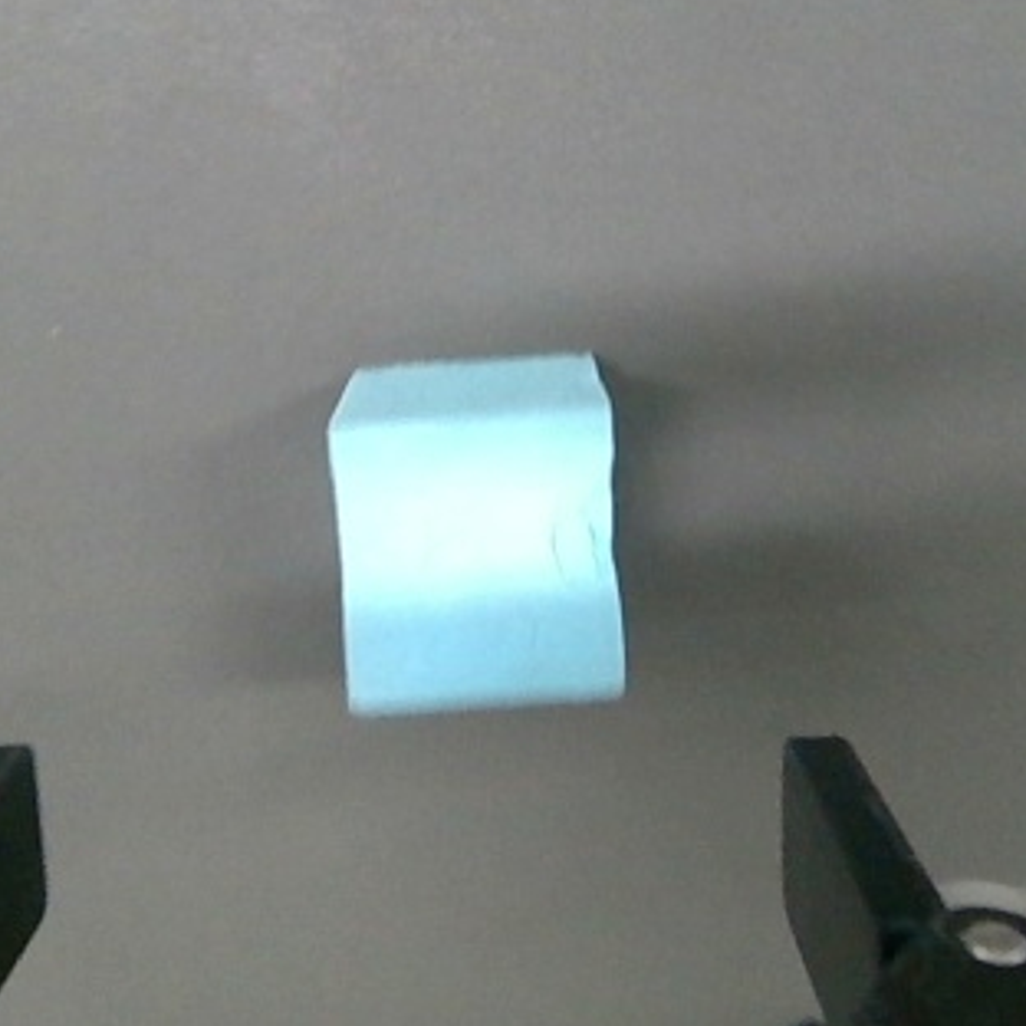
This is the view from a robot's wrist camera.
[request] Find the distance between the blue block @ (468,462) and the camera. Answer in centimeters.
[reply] About 25.2 cm.
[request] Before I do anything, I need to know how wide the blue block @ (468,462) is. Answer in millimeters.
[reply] 53 mm
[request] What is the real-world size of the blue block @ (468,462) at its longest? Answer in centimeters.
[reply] My estimate is 7.7 cm.
